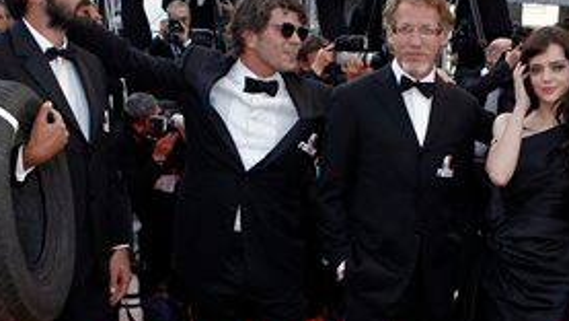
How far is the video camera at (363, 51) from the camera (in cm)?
772.7
